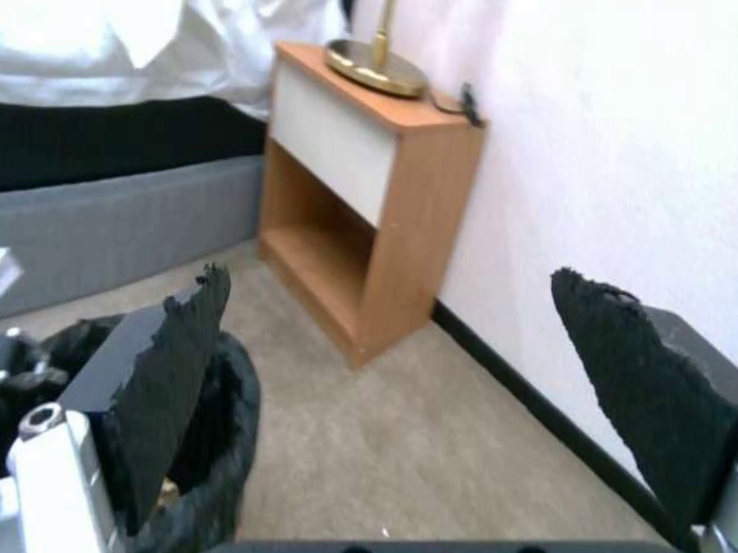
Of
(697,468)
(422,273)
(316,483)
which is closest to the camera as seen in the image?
(697,468)

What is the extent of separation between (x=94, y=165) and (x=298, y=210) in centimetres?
49.0

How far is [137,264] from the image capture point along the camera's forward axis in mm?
893

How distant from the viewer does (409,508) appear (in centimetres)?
72.7

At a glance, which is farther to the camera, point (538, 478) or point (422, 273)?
point (422, 273)

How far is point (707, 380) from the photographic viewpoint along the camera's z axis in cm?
7.5

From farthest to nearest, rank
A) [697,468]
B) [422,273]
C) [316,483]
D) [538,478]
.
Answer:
[422,273], [538,478], [316,483], [697,468]

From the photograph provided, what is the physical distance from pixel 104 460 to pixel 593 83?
0.934m

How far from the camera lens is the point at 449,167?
2.884 feet

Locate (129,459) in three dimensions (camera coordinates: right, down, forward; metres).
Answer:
(-0.045, 0.026, 0.073)

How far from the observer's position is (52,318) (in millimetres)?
784

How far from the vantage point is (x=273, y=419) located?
776 mm

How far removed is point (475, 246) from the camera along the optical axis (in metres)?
1.025

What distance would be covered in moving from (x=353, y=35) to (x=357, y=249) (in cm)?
47.6

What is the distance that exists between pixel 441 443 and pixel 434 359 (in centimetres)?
20.4

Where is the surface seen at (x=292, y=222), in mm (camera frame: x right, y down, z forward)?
(-217, -115, 1129)

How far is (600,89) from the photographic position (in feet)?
2.603

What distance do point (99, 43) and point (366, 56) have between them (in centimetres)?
51.3

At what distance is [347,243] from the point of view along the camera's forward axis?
3.776 ft

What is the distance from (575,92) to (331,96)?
497 mm

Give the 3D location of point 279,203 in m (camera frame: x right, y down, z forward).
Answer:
(-0.241, -0.146, 1.068)

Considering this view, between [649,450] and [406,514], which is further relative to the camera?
[406,514]

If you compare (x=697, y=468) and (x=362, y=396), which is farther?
(x=362, y=396)
